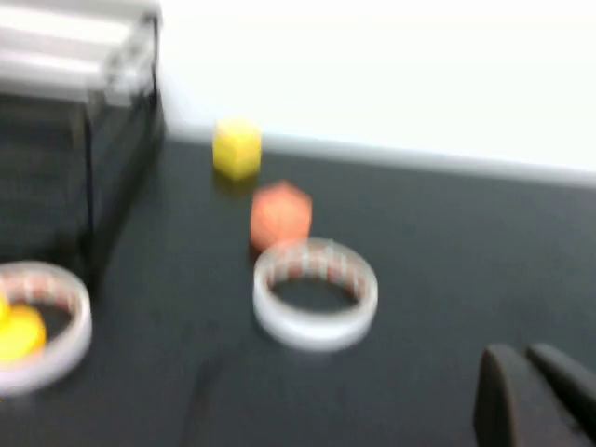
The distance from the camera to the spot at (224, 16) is 0.632 metres.
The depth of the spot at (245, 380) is 0.395 metres.
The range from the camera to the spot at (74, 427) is 0.346 metres.
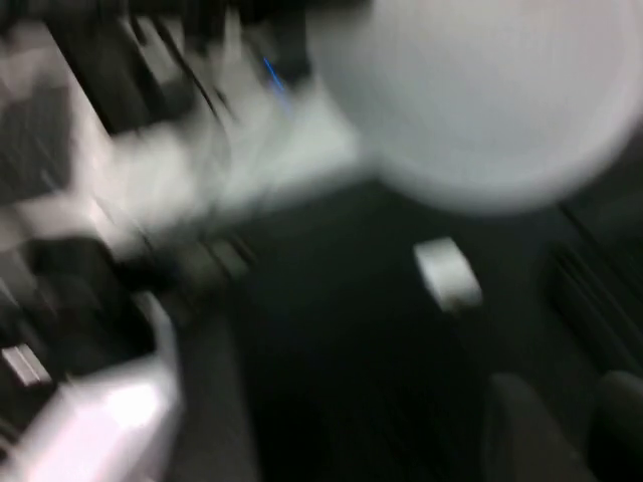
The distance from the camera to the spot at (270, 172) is 0.813 metres.
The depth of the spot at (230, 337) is 0.700 metres.
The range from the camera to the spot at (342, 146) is 0.825 metres.
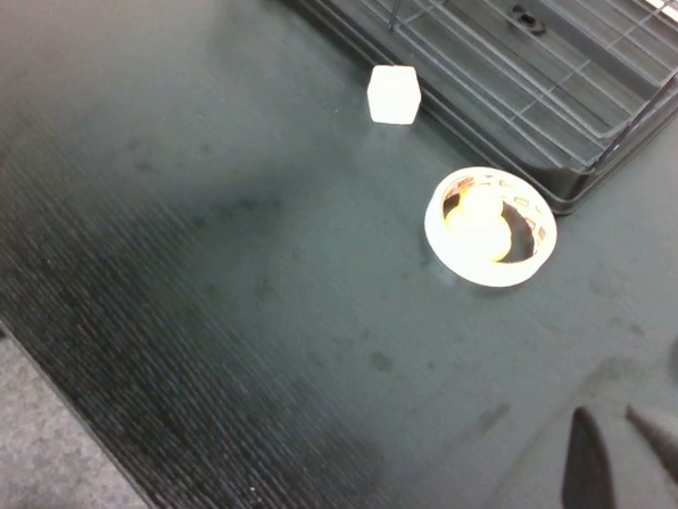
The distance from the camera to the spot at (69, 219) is 0.460 metres.
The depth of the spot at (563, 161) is 0.556 metres.
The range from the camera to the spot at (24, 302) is 0.425 metres.
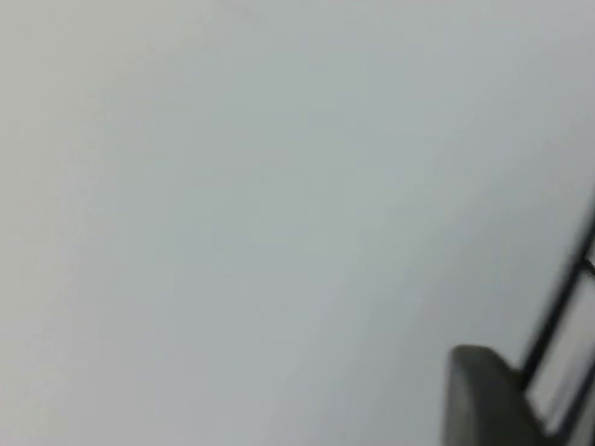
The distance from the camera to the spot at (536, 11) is 0.384 metres.
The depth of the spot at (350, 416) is 0.350 metres.
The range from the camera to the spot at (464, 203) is 0.378 metres.
